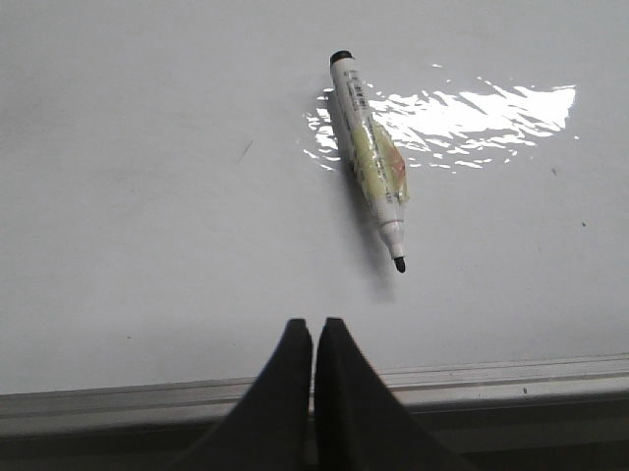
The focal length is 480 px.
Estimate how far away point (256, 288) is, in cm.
25.4
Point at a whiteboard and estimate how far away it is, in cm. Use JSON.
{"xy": [148, 216], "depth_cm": 26.6}
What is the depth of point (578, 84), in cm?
30.0
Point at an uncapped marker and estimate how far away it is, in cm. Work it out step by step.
Location: (371, 162)
Edge pixels: (353, 170), (397, 149)
Apparent span = sqrt((397 - 353)^2 + (170 - 149)^2) = 49 px
Real span: about 2.6 cm
Distance from the camera = focal length * real span / apparent span = 480 * 2.6 / 49 = 25.5 cm
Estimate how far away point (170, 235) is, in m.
0.263
